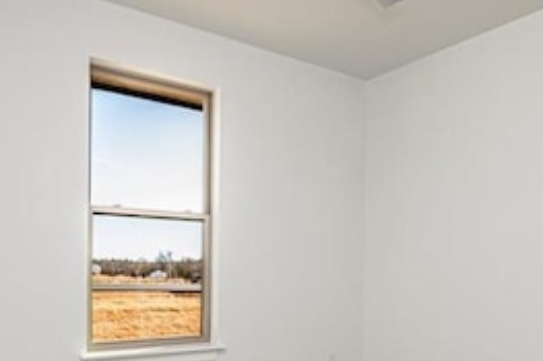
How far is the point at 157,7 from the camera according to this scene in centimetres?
344

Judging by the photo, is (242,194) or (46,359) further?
(242,194)

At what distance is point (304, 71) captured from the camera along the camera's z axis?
4.26 m

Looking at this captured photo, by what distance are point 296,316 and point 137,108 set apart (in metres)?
1.81

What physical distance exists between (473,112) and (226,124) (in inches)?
64.5

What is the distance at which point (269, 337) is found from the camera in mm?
3753

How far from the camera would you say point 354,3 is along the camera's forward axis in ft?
10.9

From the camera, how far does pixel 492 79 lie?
11.9 ft

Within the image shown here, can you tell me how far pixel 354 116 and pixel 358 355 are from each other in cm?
192

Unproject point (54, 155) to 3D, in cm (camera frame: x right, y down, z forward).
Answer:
(-119, -11, 307)

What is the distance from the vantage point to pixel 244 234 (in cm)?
376

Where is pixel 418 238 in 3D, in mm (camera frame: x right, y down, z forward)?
(1064, 439, 3925)

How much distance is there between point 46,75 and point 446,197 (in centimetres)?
261

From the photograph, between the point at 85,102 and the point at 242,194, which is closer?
the point at 85,102

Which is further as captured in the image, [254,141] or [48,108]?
[254,141]

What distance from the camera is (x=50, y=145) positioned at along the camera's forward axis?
3.07 metres

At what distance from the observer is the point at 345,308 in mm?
4193

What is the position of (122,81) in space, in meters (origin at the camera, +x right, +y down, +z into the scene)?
(-0.92, -0.58, 3.55)

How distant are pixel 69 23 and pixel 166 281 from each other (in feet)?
5.25

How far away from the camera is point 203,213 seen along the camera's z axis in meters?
3.73

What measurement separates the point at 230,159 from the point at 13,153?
1.36 m
